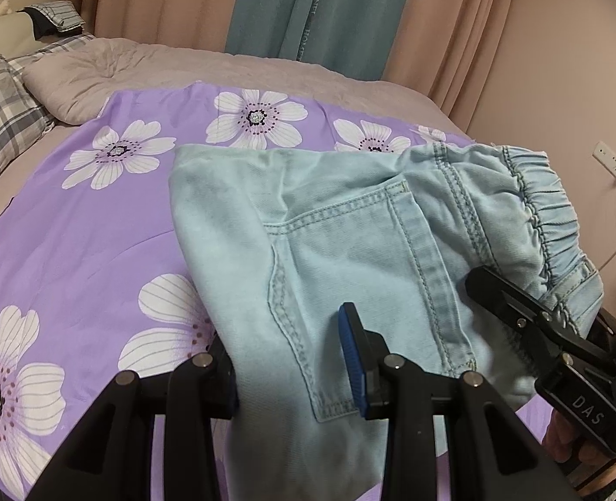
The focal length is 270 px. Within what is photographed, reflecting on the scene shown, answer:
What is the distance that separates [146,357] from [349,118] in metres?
0.644

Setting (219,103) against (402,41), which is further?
(402,41)

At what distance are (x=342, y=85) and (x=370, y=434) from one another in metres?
1.153

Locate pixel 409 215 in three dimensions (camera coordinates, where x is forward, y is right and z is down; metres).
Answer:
(0.131, 0.053, -0.018)

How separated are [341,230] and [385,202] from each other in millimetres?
28

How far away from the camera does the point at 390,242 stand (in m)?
0.131

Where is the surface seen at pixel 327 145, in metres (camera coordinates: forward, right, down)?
(0.545, 0.043, -0.225)

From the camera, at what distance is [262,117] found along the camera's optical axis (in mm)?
551

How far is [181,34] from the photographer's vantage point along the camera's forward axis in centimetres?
87.7

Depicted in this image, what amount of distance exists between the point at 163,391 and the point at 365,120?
70.8 cm

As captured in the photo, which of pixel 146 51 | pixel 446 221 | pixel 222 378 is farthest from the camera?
pixel 146 51

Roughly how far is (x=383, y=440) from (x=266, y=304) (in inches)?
3.45

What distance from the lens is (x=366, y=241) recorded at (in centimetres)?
13.2

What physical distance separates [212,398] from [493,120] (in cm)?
184.0

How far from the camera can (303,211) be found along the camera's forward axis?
0.450 ft

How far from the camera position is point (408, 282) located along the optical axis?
12.8 centimetres

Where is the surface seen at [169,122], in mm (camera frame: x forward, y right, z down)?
(511, -324, -298)

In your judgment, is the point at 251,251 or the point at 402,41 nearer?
the point at 251,251

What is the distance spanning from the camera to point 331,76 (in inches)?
40.07

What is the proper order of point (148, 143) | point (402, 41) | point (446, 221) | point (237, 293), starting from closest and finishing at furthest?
point (237, 293)
point (446, 221)
point (148, 143)
point (402, 41)

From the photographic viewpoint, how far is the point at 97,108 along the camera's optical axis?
0.427 meters

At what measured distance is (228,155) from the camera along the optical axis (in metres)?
0.137
